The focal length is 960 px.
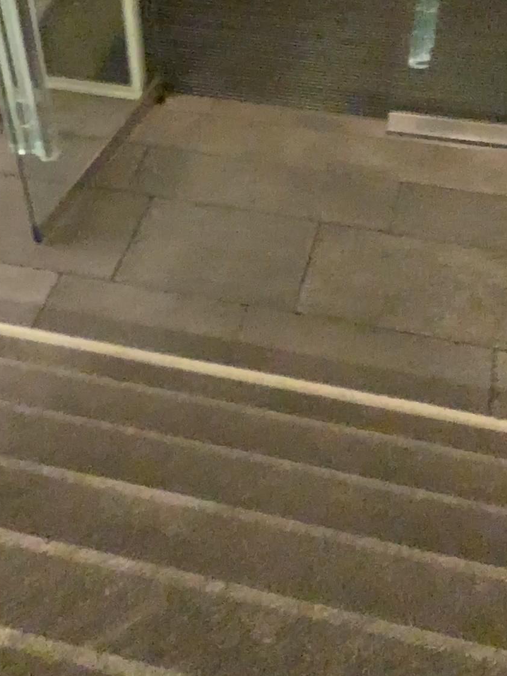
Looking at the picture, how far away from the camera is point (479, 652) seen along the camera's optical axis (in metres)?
2.12

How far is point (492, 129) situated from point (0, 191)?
2342mm

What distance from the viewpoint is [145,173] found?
4417 mm

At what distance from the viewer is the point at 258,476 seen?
2762 millimetres

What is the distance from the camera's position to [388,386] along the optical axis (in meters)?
3.48

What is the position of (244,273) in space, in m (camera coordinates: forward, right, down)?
(3.97, -0.04, -0.27)

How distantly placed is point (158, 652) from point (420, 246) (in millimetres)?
2468

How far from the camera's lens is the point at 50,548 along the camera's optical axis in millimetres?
2284

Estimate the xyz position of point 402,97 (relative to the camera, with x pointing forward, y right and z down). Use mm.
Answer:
(4788, 748, -1206)

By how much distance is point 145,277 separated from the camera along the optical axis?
3.96 m

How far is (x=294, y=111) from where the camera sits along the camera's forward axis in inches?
186

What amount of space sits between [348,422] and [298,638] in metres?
1.15

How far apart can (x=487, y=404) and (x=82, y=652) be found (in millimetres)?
1918

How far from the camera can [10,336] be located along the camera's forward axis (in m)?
3.55

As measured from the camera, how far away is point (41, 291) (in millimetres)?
3879

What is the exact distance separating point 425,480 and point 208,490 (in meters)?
0.64

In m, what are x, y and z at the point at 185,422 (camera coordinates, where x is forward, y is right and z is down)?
(3.05, -0.21, 0.26)
